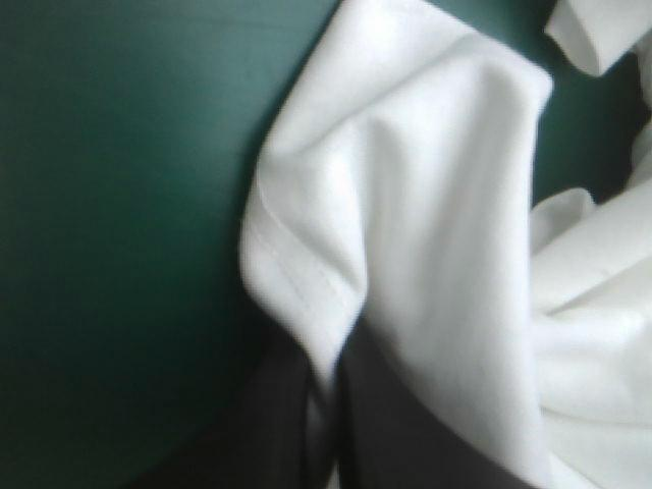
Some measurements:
* **pixel x=294, y=152 depth value:** 110 mm
* **pixel x=169, y=105 camera distance:** 106 mm
* **distance from camera to pixel x=352, y=359:** 94 mm
* **range to pixel x=137, y=409:** 117 mm
* **measured depth of pixel x=320, y=416:** 100 mm
